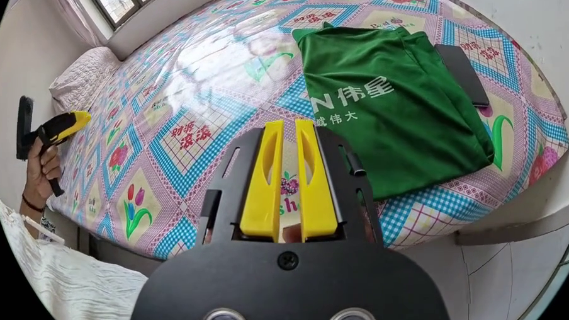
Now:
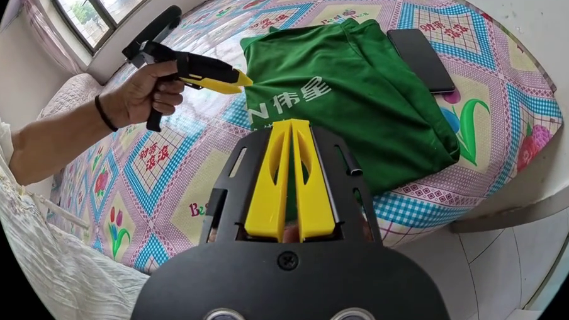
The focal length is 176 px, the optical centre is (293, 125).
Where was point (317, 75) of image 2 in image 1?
[380, 75]
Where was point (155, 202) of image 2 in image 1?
[191, 183]
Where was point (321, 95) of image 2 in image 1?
[384, 93]
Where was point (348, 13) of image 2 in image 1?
[395, 21]
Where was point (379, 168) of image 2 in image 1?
[433, 163]
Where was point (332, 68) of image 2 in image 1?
[391, 70]
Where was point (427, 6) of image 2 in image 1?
[464, 26]
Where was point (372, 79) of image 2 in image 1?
[428, 86]
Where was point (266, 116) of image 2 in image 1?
[331, 106]
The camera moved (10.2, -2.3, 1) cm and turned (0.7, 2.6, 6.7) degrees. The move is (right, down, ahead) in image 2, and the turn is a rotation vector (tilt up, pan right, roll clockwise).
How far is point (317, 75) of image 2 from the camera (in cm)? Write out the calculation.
Same point in image 1: (380, 75)
Lens distortion: too large to triangulate
Depth by eye ≈ 32.4 cm
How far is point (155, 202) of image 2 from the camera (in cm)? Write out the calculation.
Same point in image 1: (191, 183)
Lens distortion: too large to triangulate
Depth by eye ≈ 31.4 cm
